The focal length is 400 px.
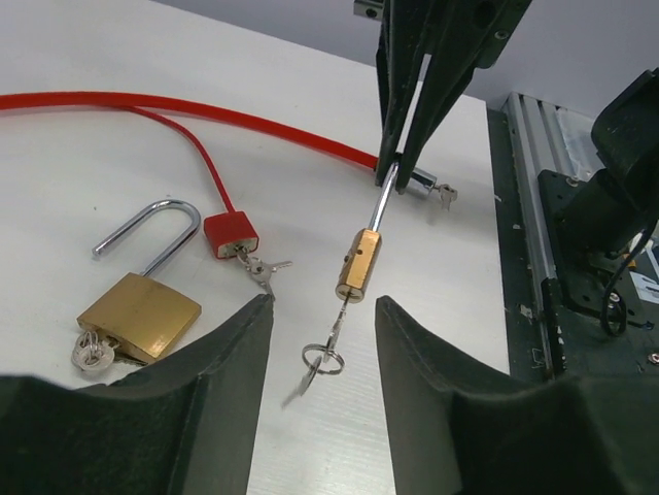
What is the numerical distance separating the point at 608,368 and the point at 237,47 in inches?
21.50

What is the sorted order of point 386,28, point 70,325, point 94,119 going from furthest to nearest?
point 94,119
point 70,325
point 386,28

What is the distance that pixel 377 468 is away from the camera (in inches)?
9.00

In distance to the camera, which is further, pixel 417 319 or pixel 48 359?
pixel 417 319

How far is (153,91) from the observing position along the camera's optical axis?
42.8 centimetres

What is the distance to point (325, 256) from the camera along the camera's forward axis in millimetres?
325

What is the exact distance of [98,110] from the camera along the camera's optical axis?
388mm

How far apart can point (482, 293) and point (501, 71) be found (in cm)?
42.9

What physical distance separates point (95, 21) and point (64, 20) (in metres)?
0.034

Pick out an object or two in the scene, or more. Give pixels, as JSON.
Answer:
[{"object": "key ring", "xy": [324, 361]}]

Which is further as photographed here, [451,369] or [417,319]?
[417,319]

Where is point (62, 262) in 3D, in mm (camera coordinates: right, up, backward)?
(-186, -6, -274)

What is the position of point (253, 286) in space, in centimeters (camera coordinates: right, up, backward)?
(-5.7, -2.4, -29.2)

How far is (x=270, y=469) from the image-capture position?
0.713ft

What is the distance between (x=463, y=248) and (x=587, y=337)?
0.399 ft

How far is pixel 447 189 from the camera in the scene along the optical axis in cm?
38.9

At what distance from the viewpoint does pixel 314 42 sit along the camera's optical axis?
2.024 ft

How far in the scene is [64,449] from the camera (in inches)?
1.50
